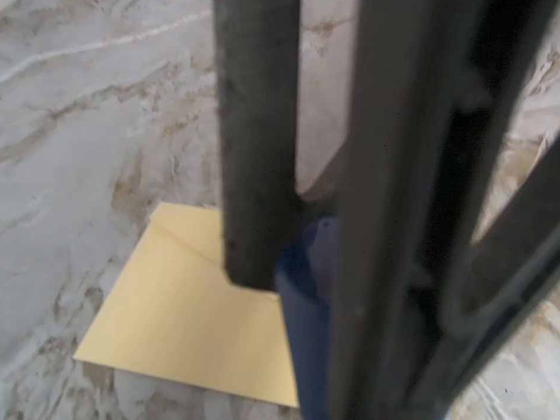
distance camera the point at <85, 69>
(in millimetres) Its depth is about 452 millimetres.
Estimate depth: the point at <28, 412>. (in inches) Roughly 10.3 inches.
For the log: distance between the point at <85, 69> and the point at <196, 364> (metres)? It's about 0.321 metres.
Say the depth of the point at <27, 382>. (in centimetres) About 27.3 centimetres from the camera.
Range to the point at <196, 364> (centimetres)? Approximately 24.7 centimetres.
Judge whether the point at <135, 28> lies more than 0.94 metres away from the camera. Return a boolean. false
